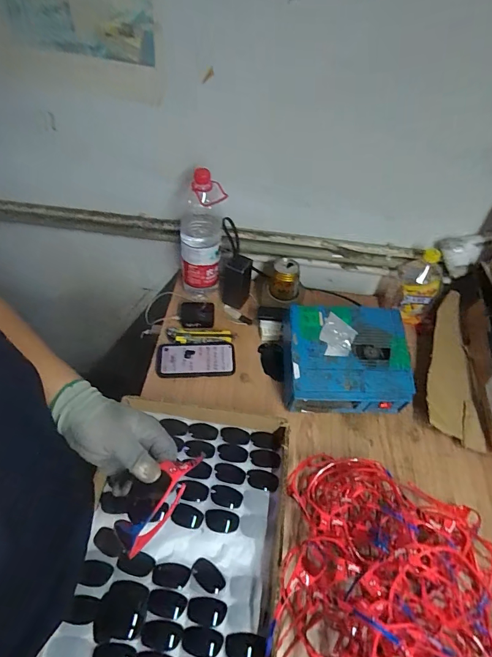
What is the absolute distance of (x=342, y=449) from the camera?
75.3 cm

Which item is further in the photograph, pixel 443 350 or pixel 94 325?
pixel 94 325

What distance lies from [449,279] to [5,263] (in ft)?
3.664

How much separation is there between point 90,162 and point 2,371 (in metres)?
0.590

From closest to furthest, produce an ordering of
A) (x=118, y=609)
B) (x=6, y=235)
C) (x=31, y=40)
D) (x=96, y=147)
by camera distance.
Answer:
(x=118, y=609) < (x=31, y=40) < (x=96, y=147) < (x=6, y=235)

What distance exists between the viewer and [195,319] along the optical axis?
0.909 metres

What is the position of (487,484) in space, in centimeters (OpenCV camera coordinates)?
(44.5, 28.7, 71.5)

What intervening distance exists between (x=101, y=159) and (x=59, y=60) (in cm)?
18.1

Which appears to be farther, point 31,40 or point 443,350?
point 443,350

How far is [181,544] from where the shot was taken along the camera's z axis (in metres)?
0.611

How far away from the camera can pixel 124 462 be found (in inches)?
15.73

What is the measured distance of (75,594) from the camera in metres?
0.553

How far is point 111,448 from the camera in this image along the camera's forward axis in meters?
0.399

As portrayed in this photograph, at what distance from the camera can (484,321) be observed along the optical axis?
782mm

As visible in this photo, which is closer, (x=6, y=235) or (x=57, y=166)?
(x=57, y=166)

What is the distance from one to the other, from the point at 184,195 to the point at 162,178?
0.058m

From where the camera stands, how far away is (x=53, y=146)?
774mm

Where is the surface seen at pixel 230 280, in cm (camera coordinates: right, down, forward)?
(-4.2, -12.7, 101.4)

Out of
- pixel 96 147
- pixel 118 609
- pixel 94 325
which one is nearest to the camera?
pixel 118 609

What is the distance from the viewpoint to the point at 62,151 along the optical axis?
78.2cm

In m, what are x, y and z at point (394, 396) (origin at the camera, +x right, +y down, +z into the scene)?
(0.277, 0.126, 0.719)

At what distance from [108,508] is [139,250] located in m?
0.588

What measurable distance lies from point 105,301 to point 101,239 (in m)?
0.256
